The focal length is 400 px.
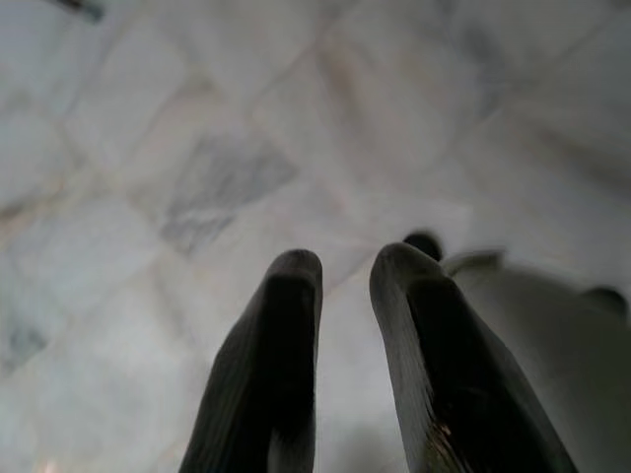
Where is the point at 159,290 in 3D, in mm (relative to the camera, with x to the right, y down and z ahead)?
(-286, 93, 719)

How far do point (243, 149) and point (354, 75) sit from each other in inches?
8.77

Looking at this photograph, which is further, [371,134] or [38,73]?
[38,73]

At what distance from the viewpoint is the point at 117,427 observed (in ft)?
2.416

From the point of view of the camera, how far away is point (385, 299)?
89 millimetres

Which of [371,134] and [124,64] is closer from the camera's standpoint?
[371,134]

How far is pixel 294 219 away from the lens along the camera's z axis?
2.206ft

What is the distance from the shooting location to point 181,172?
2.330 feet

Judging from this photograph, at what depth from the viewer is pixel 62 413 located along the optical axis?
75.9 cm

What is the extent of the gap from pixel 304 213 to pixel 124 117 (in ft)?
1.328

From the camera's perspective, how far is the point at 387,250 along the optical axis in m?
0.098

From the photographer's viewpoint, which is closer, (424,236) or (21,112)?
(424,236)

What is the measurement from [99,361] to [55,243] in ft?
0.799

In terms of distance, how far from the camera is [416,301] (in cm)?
6.9

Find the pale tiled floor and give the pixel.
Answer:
(178, 148)

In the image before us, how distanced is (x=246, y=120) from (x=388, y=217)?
0.292m

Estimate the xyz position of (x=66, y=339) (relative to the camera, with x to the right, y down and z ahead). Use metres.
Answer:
(-0.481, 0.192, 0.762)

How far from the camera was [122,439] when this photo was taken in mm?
735
